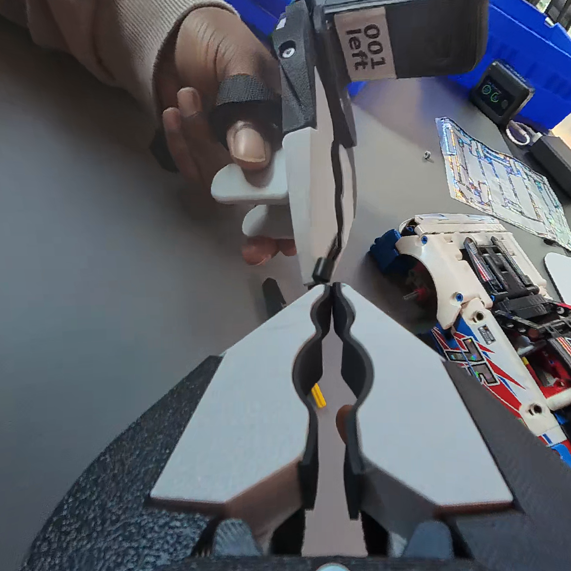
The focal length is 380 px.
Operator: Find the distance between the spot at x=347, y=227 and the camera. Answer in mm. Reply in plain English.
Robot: The range from the camera to the spot at x=347, y=227 is 187 mm.
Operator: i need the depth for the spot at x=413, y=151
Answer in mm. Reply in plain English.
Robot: The distance between the lens and the spot at x=413, y=151 is 425 mm.
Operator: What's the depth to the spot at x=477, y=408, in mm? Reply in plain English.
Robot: The image puts the spot at x=477, y=408 at a depth of 74 mm.
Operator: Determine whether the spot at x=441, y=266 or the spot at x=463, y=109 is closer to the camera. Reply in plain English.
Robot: For the spot at x=441, y=266 versus the spot at x=463, y=109, closer to the camera is the spot at x=441, y=266.
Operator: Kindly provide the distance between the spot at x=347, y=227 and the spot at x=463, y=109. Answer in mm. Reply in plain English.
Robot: The Euclidean distance from the spot at x=347, y=227 to the spot at x=463, y=109 measures 498 mm.
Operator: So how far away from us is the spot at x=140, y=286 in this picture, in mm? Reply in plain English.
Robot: Along the camera's viewing axis, the spot at x=140, y=286 is 219 mm out.
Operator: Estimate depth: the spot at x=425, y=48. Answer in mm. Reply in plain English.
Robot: From the lens, the spot at x=425, y=48 is about 216 mm away.
